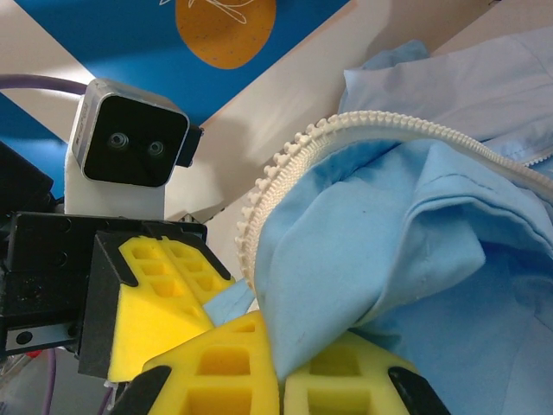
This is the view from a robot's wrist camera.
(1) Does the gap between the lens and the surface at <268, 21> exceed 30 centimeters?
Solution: Yes
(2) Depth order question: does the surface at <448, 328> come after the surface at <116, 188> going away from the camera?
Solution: No
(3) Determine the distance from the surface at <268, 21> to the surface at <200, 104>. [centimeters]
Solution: Close to 17.7 centimeters.
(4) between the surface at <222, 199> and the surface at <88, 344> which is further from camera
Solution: The surface at <222, 199> is farther.
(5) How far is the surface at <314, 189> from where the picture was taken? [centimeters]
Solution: That's 8.2 centimeters.
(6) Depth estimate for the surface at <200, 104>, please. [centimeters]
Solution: Around 59.7 centimeters.
